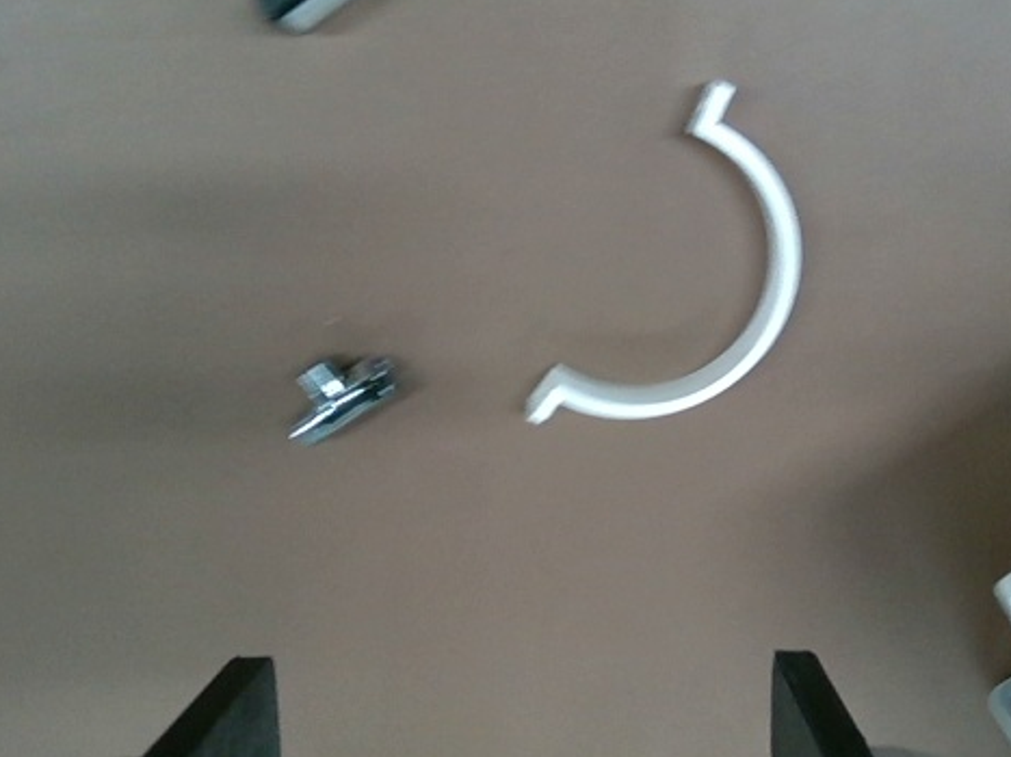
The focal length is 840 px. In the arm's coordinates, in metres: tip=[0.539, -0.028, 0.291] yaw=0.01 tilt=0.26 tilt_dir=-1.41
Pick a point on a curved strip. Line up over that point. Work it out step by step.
Curved strip: pixel (563, 388)
Spot straight below the gripper: (538, 285)
Offset right in the picture ≈ 0.011 m
Offset up in the picture ≈ -0.052 m
Picture right, in the arm's axes = (cos(yaw), sin(yaw)) = (cos(0.01), sin(0.01)) = (1.000, 0.010)
Picture up, in the arm's axes = (-sin(yaw), cos(yaw)) = (-0.010, 1.000)
Move = offset right × picture right + offset up × picture up = 0.011 × (1.000, 0.010) + (-0.052) × (-0.010, 1.000) = (0.012, -0.052) m
Target = tip + move = (0.539, -0.028) + (0.012, -0.052) = (0.551, -0.080) m
Length of the move = √(0.012² + (-0.052)²) = 0.053 m
Already lined up (within 0.02 m)? 0.053 ≥ 0.02, so no
